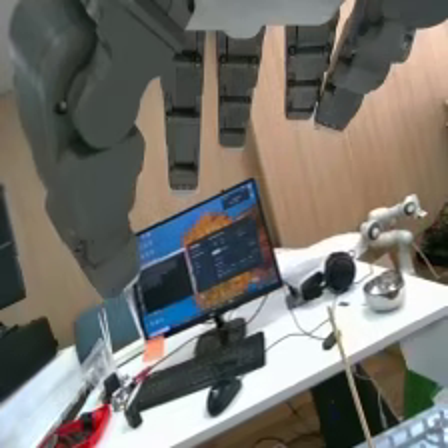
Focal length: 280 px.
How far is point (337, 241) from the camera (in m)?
1.146
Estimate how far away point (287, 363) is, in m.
0.735
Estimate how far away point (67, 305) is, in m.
2.646
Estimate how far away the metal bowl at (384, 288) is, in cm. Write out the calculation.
True size: about 10.7 cm
Edge pixels: (384, 273), (384, 311)
Size in the image = 311 - 273 = 38 px
Depth = focal length * true size / size in the image = 280 * 10.7 / 38 = 78.8 cm
